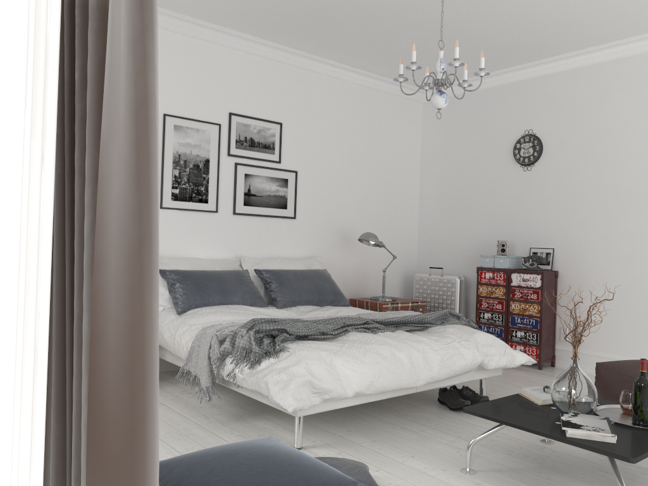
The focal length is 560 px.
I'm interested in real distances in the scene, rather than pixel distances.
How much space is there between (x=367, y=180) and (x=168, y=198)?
2392mm

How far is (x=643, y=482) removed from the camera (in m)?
2.74

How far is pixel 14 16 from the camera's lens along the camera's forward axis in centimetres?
53

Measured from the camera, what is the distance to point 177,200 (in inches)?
192

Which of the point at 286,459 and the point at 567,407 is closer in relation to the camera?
the point at 286,459

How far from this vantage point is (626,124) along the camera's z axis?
198 inches

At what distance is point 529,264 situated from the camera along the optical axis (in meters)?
5.48

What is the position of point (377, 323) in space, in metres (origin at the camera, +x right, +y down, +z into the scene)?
(0.37, 0.56, 3.91)

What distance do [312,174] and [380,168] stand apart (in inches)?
39.7

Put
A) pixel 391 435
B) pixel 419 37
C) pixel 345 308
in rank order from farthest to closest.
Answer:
pixel 419 37 > pixel 345 308 > pixel 391 435

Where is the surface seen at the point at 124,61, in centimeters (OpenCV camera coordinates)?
(-26, -23, 73)

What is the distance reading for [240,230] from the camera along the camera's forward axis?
5.29m

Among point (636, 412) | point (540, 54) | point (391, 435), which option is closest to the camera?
point (636, 412)

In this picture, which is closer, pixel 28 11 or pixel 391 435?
pixel 28 11

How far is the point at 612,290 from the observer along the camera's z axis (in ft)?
16.7

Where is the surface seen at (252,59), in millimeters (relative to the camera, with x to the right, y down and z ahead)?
(-683, -1742, 5337)

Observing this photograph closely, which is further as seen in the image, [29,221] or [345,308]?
[345,308]

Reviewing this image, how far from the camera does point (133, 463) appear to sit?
714mm

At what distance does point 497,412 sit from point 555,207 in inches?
131

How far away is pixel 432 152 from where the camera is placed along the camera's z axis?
674cm

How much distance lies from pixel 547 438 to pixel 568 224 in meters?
2.73

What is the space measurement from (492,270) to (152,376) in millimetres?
5358

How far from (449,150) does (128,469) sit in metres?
6.23
